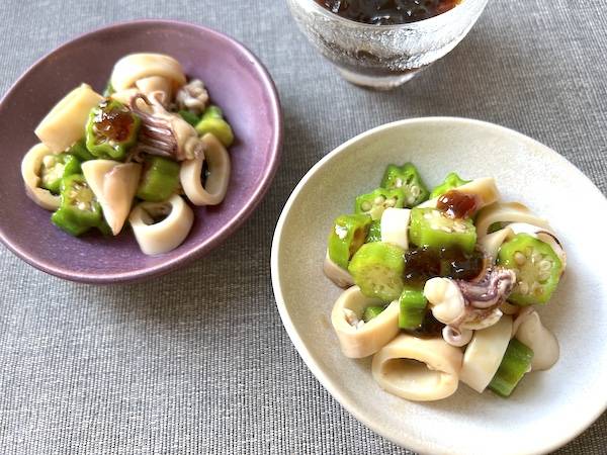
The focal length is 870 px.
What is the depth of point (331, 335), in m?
0.326
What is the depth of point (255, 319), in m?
0.354
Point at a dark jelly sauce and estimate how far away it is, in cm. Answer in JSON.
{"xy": [442, 264], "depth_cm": 31.7}
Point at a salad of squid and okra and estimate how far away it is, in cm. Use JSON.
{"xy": [443, 286], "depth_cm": 30.4}
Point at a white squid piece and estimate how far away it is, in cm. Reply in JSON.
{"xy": [418, 368], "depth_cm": 32.0}
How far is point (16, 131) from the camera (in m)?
0.395
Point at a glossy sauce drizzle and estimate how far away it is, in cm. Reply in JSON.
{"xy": [456, 204], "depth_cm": 32.6}
